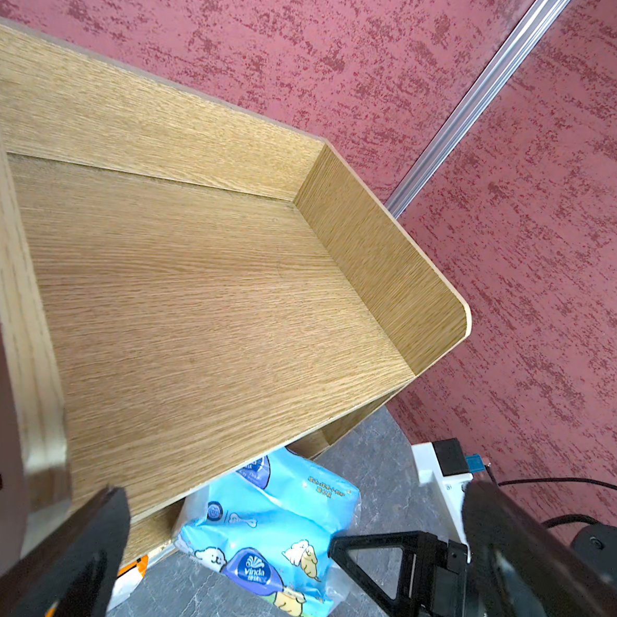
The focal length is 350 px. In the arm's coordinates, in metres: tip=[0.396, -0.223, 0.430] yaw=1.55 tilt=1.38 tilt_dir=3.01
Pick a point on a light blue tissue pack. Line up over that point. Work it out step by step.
Light blue tissue pack: at (265, 539)
Spot straight below the gripper: (183, 592)
Gap right in the picture ≈ 0.087 m
Gap up in the picture ≈ 0.062 m
Picture right, in the arm's axes = (cos(yaw), sin(yaw)) = (cos(1.55), sin(1.55)) = (0.021, 1.000)
Picture up, in the arm's axes = (-sin(yaw), cos(yaw)) = (-1.000, 0.021)
Move = gap right · picture right + gap up · picture up = 0.087 · (0.021, 1.000) + 0.062 · (-1.000, 0.021) = (-0.060, 0.088) m
Target = tip + move = (0.396, -0.223) + (-0.060, 0.088) = (0.336, -0.135) m
Distance to move = √((-0.060)² + 0.088²) = 0.107 m
Lined up already (within 0.02 m)? 0.107 ≥ 0.02, so no
